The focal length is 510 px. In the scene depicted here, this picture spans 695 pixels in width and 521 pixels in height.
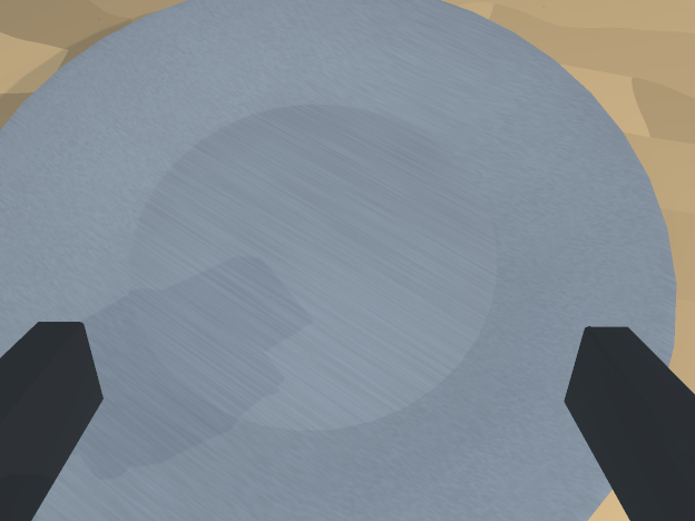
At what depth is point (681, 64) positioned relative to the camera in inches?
8.77

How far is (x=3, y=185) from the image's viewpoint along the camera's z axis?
0.539 ft

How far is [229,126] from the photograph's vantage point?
199mm

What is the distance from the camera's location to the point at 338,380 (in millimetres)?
155

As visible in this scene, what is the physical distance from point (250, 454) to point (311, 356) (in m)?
0.033

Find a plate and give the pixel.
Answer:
(324, 265)

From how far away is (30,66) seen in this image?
0.217m

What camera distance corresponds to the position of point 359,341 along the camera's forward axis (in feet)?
0.528

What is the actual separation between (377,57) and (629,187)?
0.106 meters

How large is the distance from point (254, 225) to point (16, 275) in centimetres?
7.4

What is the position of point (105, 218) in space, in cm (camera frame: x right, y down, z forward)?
(-8.3, -1.4, 17.5)

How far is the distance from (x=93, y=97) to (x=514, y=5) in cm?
18.8

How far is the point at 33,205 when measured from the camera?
16.7cm

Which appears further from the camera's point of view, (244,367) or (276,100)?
(276,100)

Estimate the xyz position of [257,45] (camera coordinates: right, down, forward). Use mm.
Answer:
(-36, -86, 204)

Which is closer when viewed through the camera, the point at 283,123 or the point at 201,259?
the point at 201,259

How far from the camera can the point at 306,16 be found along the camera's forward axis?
0.205 meters
